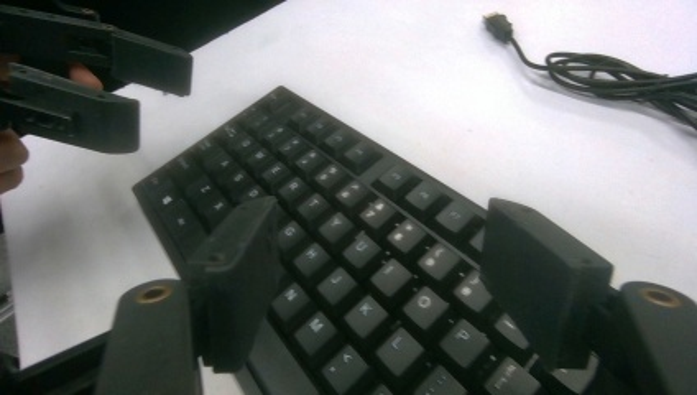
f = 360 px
<question>For my depth test, please say which of the surface at x=426, y=116 and the surface at x=526, y=236 is the farther object.</question>
<answer>The surface at x=426, y=116 is farther.</answer>
<question>Are the camera and the shared black plastic keyboard at x=346, y=255 separated by more than 300 millimetres?</question>
<answer>no</answer>
<question>Depth to the surface at x=115, y=302, please. Measure in mm.</question>
<answer>It's 197 millimetres away.</answer>
<question>The surface at x=209, y=325 is less than 150 millimetres from camera, true?</question>
<answer>yes</answer>
<question>I'm trying to tell which is farther from the camera, the surface at x=283, y=359 or the surface at x=563, y=120.</question>
<answer>The surface at x=563, y=120 sits farther back.</answer>
<question>How far off is the surface at x=505, y=89 from whoever took this picture? Measure in mm.</question>
<answer>Around 244 millimetres.</answer>
